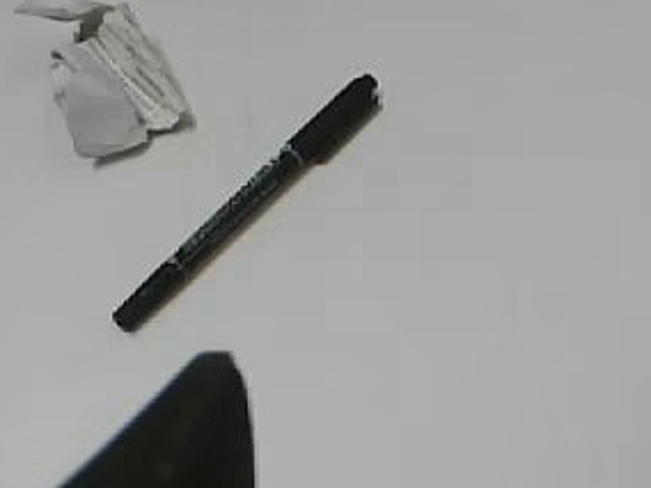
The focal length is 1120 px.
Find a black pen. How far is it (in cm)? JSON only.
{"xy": [331, 127], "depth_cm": 43.0}
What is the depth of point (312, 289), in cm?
39.5
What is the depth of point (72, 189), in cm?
42.1
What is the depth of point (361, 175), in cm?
42.7
